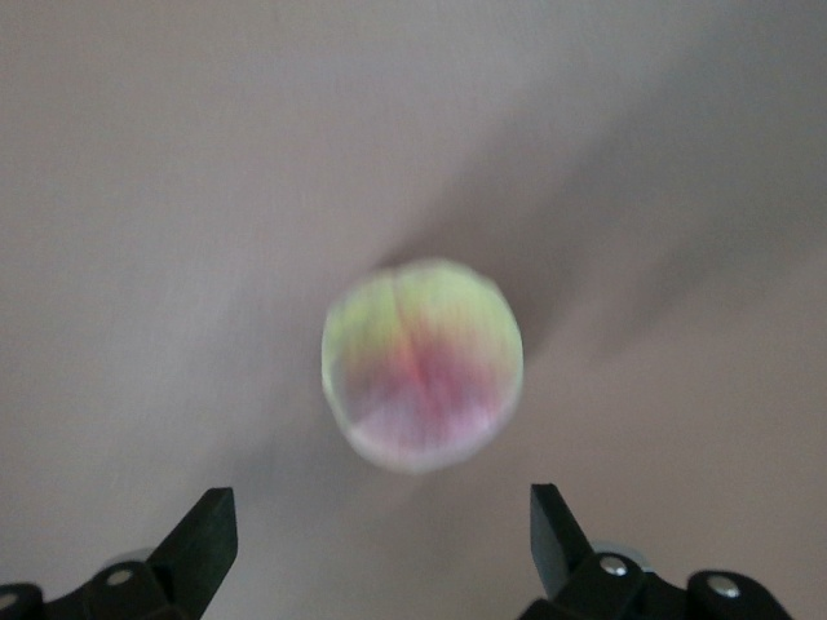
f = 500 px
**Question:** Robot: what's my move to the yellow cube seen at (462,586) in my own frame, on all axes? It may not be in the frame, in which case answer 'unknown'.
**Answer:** unknown

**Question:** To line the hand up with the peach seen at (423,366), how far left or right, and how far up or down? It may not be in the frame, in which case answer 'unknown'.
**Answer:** Right: 1.3 cm / up: 4.3 cm

